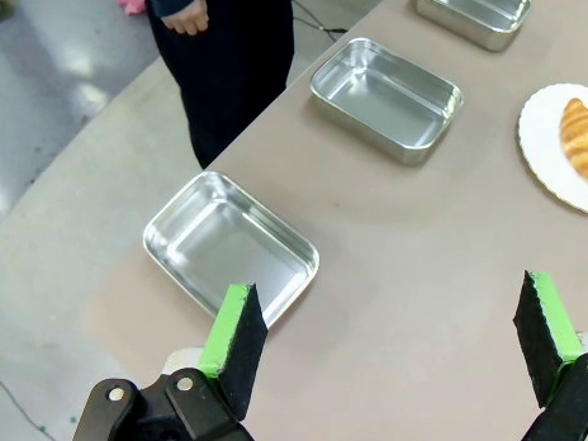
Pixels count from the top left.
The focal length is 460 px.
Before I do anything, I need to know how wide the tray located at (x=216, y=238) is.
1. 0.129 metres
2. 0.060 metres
1. 0.129 metres
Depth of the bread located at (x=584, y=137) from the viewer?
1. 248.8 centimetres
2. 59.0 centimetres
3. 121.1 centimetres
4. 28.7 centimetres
2. 59.0 centimetres
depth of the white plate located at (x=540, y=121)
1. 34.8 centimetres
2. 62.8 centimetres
2. 62.8 centimetres
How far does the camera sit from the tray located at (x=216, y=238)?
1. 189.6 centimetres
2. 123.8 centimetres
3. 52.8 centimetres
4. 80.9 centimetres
3. 52.8 centimetres
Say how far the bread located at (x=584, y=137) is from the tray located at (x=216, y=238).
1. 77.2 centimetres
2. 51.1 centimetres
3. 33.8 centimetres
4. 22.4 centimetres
2. 51.1 centimetres
